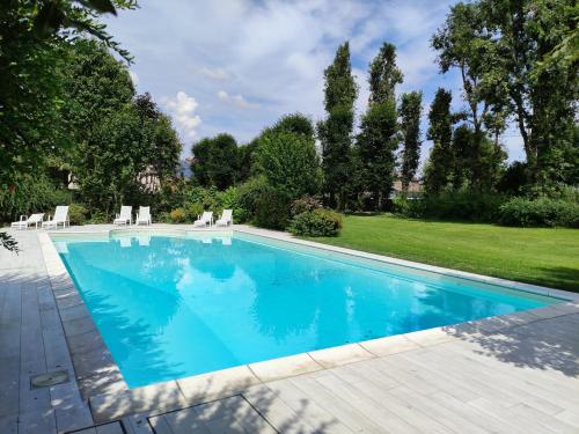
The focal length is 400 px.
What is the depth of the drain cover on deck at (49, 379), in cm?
348.2
